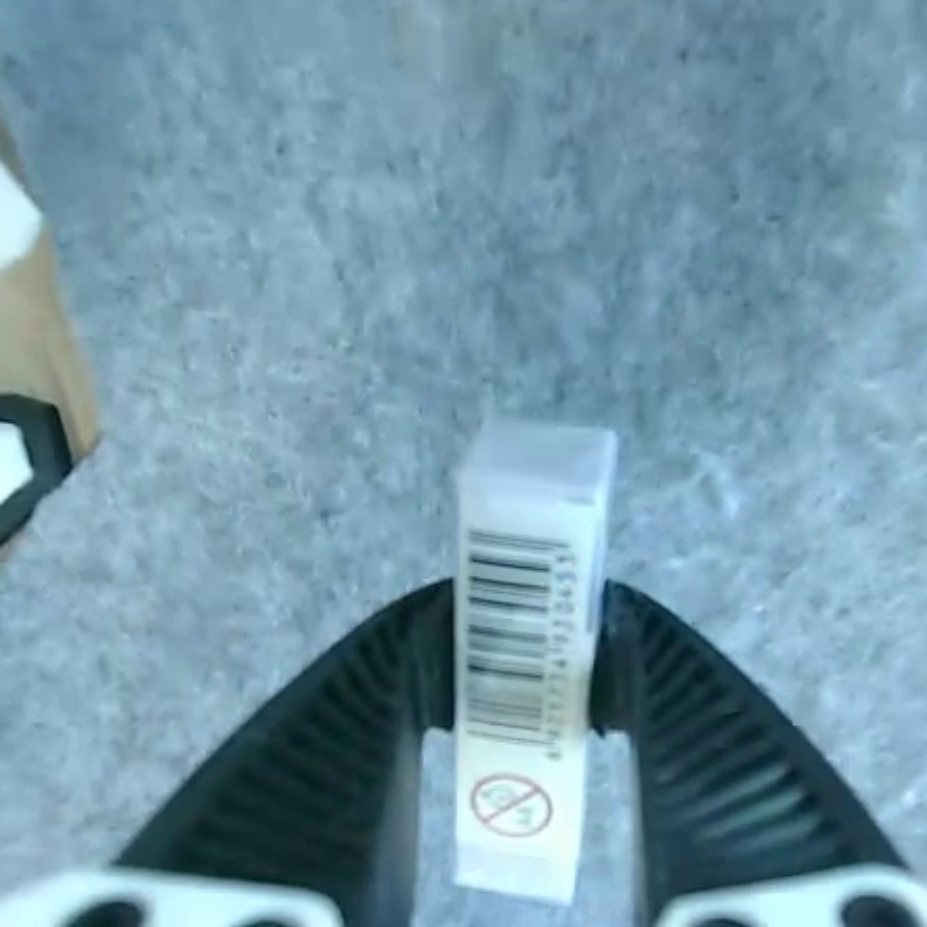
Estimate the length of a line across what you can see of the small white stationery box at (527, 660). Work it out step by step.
Physical size ≈ 1.7 cm
Endpoints: (455, 654), (593, 666)
Apparent size = √((593 - 455)² + (666 - 654)²) = 139 px
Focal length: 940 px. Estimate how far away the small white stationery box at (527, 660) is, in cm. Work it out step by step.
Depth = focal length × physical size / apparent size = 940 × 1.7 / 139 = 11.5 cm
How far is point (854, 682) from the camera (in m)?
0.185
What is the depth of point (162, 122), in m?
0.162
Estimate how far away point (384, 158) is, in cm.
16.7
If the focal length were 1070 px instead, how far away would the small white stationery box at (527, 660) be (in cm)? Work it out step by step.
Depth = focal length × physical size / apparent size = 1070 × 1.7 / 139 = 13.1 cm
